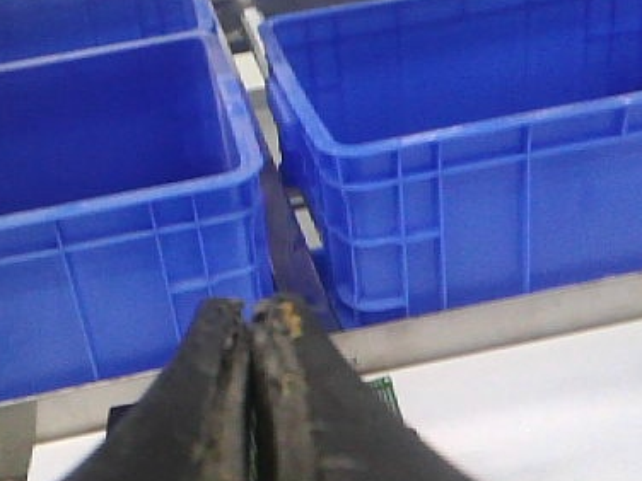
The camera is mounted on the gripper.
Operator: Tell me the distance between the camera and the point at (222, 239). Answer in inches. Roughly is fine.
Robot: 23 in
Operator: Tell me the distance between the camera and the point at (407, 393). Answer in inches. Roughly is fine.
Robot: 25 in
Operator: Tell me the distance between the camera and the point at (318, 106). Answer in inches. Roughly is fine.
Robot: 35 in
Operator: Tell me the distance between the camera and the point at (453, 270). Answer in inches. Roughly is fine.
Robot: 25 in
